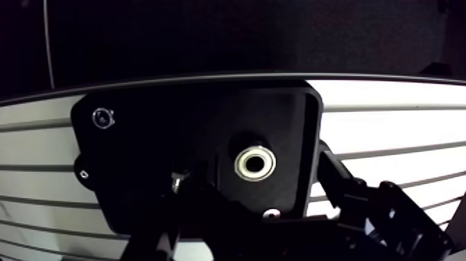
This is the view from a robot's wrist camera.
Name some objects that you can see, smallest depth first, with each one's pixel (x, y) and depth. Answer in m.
small round metal part: [102, 118], 0.197 m
small round metal part: [254, 163], 0.225 m
small round metal part: [270, 213], 0.252 m

